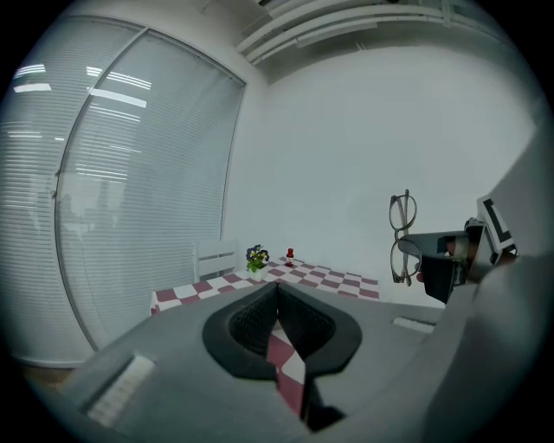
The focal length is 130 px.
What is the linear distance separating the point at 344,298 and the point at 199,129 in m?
1.10

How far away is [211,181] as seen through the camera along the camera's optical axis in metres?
0.86

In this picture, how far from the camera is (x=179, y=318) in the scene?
4.9 centimetres

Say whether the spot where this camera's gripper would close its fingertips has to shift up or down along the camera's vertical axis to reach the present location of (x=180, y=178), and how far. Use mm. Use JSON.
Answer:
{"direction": "up", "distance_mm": 312}

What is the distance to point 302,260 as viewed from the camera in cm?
83.2

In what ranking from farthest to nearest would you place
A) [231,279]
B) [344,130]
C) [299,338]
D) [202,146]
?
[202,146], [344,130], [231,279], [299,338]

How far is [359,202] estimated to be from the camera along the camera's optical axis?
652mm

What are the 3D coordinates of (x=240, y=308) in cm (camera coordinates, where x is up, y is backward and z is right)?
(-5.2, -6.6, -2.1)

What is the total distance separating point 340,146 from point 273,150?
1.726 ft

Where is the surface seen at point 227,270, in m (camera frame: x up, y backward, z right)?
(-0.420, -1.005, -0.405)

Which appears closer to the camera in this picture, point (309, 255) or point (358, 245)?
point (358, 245)

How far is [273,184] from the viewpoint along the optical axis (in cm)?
99.1

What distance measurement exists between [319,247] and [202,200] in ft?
2.75

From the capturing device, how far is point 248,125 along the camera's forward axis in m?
1.02

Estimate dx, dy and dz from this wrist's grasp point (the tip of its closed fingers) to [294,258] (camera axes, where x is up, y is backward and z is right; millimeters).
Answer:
(-210, -755, 119)

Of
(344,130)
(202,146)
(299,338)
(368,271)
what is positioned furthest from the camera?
(202,146)

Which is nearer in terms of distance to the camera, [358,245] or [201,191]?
[358,245]

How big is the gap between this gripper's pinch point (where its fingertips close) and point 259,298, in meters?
0.04

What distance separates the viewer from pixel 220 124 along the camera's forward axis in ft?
2.74

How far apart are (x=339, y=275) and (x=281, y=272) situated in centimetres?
31.0

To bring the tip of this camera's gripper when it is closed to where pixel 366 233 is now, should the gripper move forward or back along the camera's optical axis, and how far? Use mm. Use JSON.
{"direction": "forward", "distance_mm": 516}

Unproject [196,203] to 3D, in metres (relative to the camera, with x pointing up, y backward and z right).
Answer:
(0.108, -0.798, -0.540)

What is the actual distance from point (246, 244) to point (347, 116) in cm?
125.7

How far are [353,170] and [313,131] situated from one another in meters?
0.41

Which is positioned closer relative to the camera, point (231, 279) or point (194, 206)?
point (231, 279)

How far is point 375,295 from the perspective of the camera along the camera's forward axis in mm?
413

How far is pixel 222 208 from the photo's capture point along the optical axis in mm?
960
